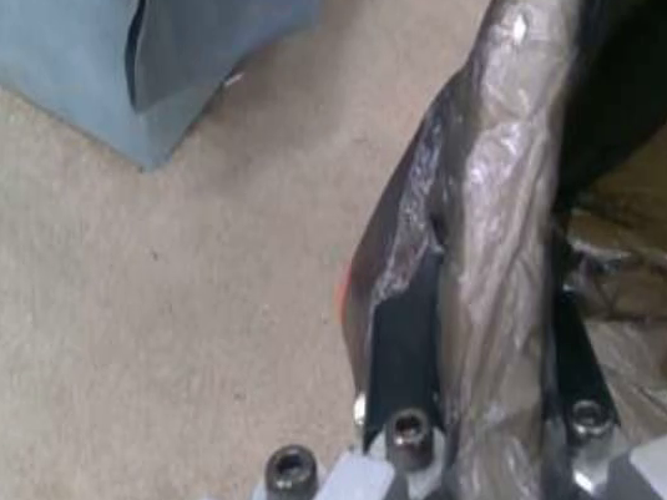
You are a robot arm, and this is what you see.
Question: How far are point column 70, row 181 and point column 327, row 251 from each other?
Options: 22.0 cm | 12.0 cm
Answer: 22.0 cm

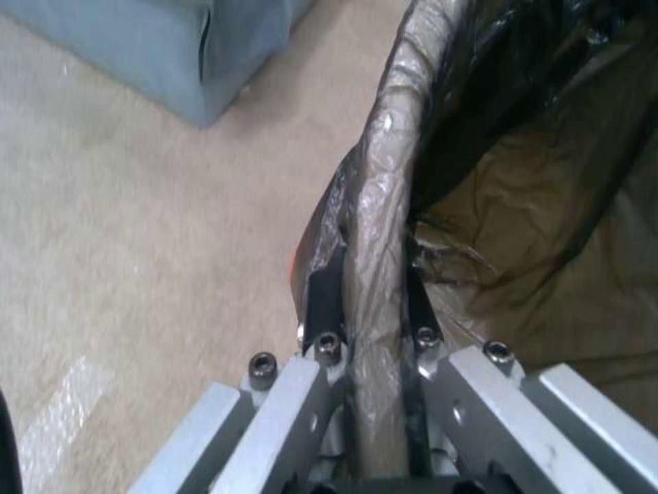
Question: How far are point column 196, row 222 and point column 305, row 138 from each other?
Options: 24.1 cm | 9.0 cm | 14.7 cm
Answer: 24.1 cm

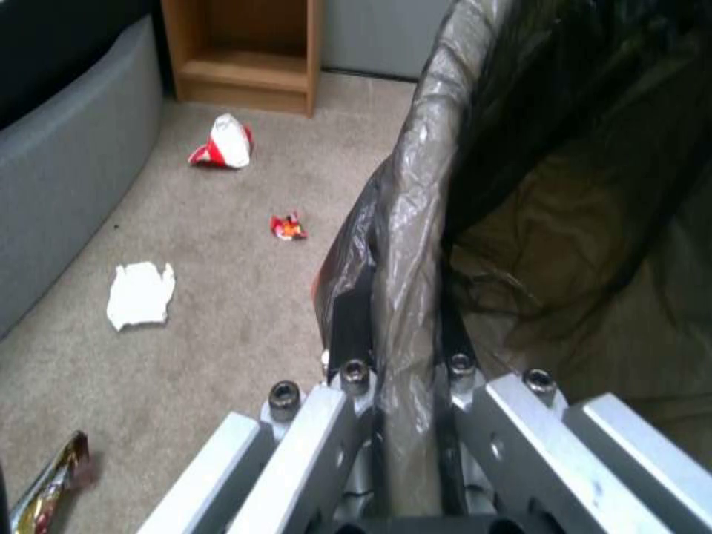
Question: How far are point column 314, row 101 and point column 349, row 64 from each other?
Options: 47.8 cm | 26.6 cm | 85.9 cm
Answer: 26.6 cm

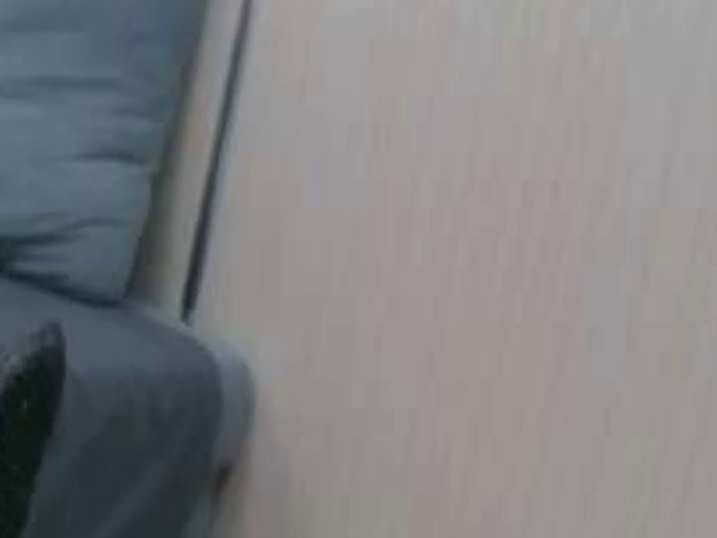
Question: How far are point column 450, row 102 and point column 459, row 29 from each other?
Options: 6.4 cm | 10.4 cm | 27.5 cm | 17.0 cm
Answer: 6.4 cm

